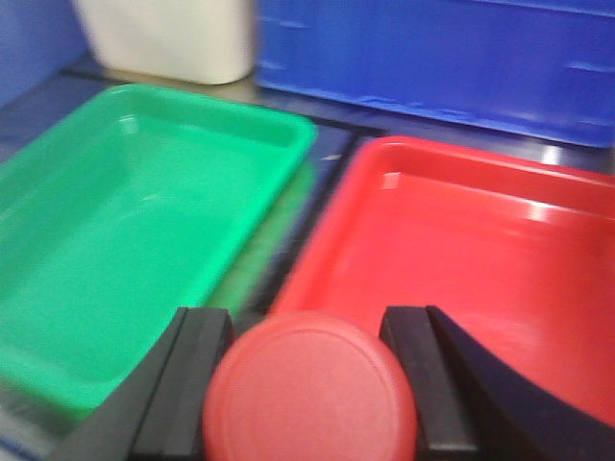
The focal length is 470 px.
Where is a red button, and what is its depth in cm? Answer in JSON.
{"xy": [309, 394], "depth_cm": 8.0}
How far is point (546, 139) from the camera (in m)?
0.505
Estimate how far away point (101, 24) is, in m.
0.600
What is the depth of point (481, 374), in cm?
8.3
